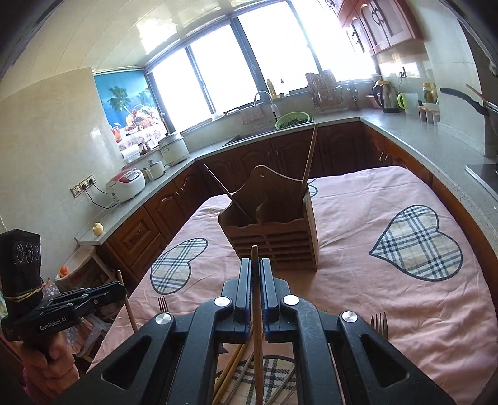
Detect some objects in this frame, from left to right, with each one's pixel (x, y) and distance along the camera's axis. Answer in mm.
- red and white rice cooker: [124, 186]; 1164 mm
- metal fork: [162, 303]; 365 mm
- brown wooden utensil holder: [283, 230]; 294 mm
- metal fork: [378, 322]; 194 mm
- stainless steel kettle: [384, 94]; 954 mm

